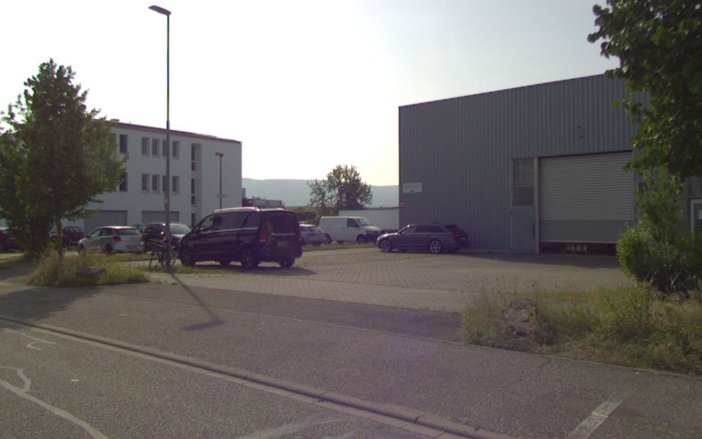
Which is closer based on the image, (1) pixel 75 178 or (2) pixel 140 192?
(1) pixel 75 178

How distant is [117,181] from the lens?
2447cm

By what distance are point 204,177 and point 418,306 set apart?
151ft

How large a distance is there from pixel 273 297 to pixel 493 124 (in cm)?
2090

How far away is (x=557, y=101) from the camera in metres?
27.6

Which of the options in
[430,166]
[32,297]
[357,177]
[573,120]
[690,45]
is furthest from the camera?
[357,177]

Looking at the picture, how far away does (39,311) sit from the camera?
1024 centimetres

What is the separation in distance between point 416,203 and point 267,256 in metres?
15.9

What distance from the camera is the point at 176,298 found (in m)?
11.4

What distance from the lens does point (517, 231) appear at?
2867 centimetres

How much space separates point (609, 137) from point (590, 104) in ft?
5.45

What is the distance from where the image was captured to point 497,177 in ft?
96.4

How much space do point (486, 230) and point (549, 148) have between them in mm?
4877

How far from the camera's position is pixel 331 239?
4147 centimetres

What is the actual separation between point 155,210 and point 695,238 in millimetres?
45121

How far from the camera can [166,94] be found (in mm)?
18072

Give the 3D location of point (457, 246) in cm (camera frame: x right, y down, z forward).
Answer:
(499, 126, 2799)

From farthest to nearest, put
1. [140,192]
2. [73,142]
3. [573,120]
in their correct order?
[140,192]
[573,120]
[73,142]

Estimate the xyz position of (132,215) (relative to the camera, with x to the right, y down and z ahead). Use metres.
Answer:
(-18.19, -0.27, 47.50)

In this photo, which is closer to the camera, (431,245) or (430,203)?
(431,245)

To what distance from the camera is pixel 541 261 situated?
25.0 m

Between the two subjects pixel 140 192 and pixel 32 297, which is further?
pixel 140 192

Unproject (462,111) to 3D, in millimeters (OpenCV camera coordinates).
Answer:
(5726, -5420, 30465)
